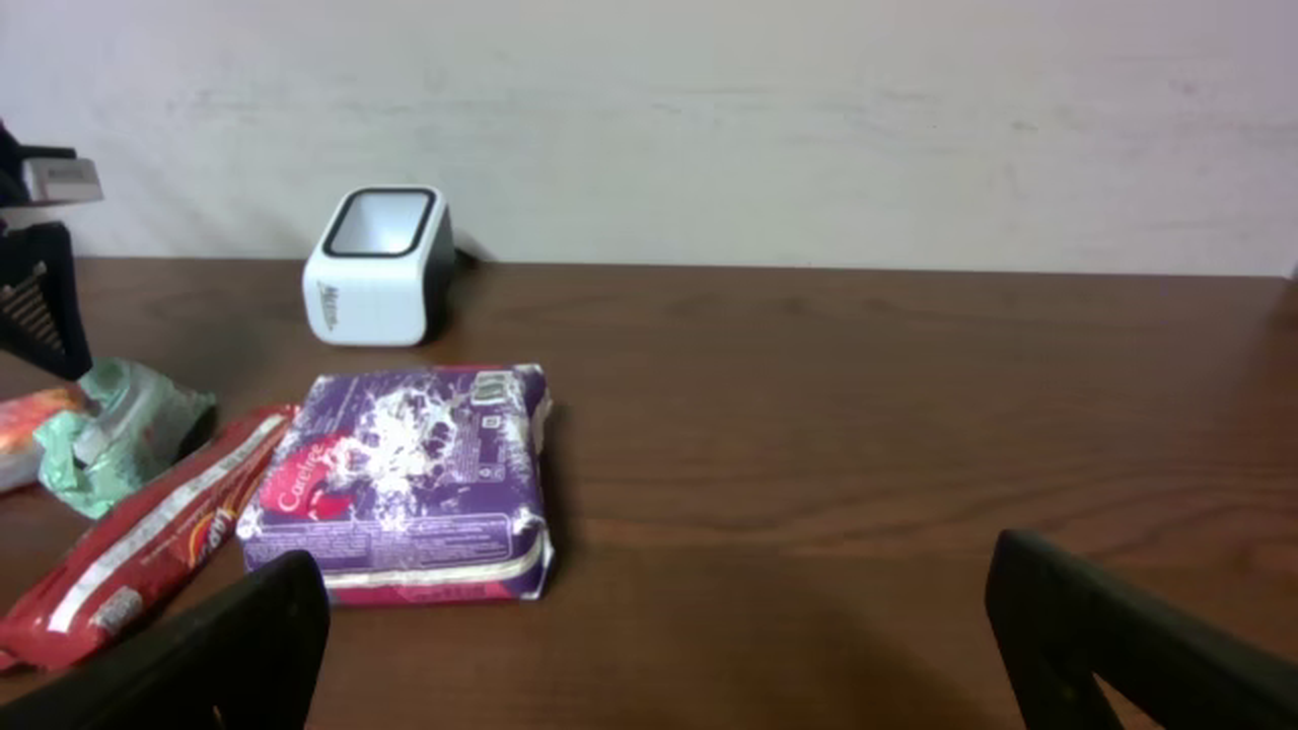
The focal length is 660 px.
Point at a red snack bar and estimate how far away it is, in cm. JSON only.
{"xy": [147, 546], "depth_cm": 28.9}
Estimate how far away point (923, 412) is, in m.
0.408
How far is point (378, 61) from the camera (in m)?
0.527
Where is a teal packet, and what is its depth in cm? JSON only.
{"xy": [114, 447], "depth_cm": 32.2}
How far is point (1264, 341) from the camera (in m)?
0.482
